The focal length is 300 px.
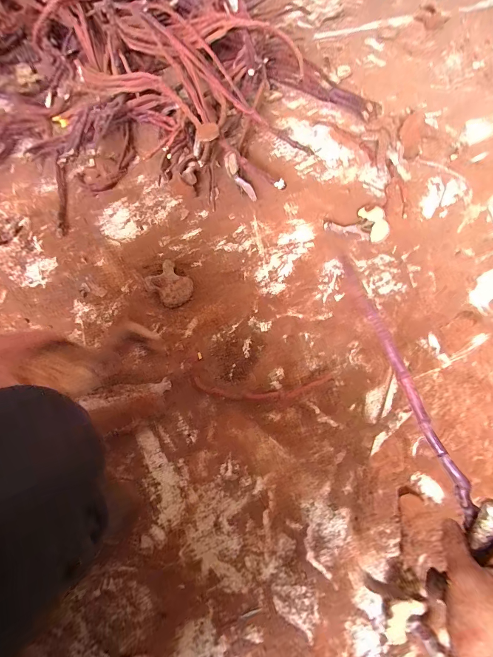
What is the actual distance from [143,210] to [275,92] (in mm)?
545

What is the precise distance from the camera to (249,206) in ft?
2.339

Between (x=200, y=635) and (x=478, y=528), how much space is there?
40.3 centimetres

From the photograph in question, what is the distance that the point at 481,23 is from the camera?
102.7cm

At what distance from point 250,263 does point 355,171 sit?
0.381 metres

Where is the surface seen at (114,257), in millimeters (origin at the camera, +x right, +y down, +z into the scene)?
(-299, -161, 675)

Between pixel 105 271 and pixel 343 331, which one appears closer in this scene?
pixel 343 331

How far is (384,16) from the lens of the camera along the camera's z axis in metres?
1.044

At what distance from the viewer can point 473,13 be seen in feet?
3.458

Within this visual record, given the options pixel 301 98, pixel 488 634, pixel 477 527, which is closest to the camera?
pixel 488 634

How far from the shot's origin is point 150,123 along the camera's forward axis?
817mm

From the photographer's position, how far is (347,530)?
45.0 centimetres

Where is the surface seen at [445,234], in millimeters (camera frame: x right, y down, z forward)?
(442, -210, 664)

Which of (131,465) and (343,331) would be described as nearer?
(131,465)

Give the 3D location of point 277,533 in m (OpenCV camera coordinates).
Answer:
(0.047, 0.310, 0.451)

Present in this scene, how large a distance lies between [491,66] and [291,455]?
128.0 centimetres

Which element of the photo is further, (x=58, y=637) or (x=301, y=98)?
(x=301, y=98)

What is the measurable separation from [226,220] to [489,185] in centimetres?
63.9

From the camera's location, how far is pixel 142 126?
0.817 meters

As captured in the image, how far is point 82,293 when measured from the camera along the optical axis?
0.631 metres

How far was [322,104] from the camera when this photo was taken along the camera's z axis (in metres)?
0.852

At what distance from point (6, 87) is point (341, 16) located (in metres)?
1.127

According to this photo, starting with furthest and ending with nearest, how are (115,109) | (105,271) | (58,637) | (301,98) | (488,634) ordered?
(301,98) > (115,109) > (105,271) > (58,637) > (488,634)
